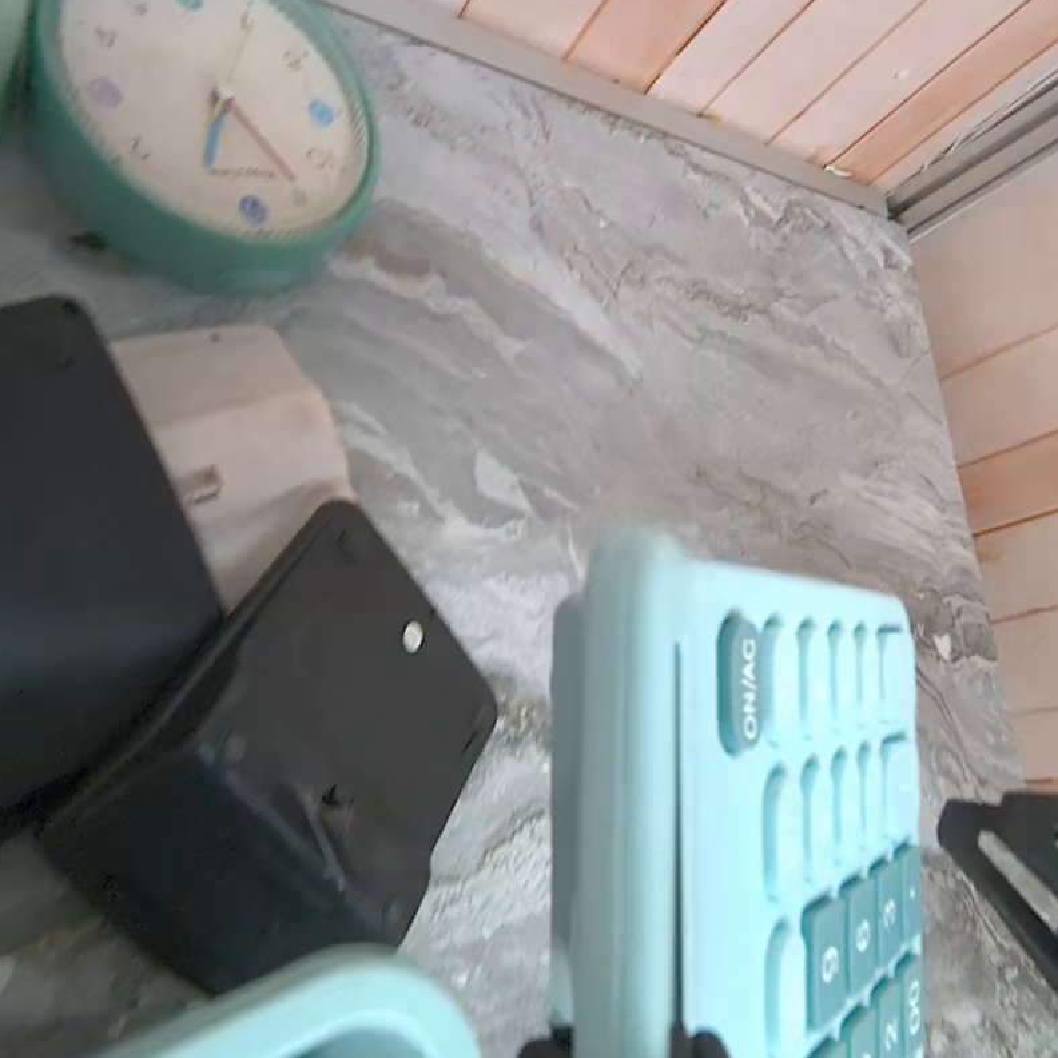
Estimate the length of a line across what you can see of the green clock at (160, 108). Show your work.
Physical size ≈ 12.1 cm
Opposite edges: (34, 108), (372, 108)
Apparent size = 372 - 34 = 338 px
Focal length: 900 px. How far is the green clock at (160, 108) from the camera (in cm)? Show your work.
Distance from the camera = focal length × physical size / apparent size = 900 × 12.1 / 338 = 32.2 cm
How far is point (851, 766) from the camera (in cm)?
14.7
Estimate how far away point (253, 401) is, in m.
0.322
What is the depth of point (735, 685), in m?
0.113
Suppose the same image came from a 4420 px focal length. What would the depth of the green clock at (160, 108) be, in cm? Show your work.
Distance from the camera = focal length × physical size / apparent size = 4420 × 12.1 / 338 = 158.2 cm
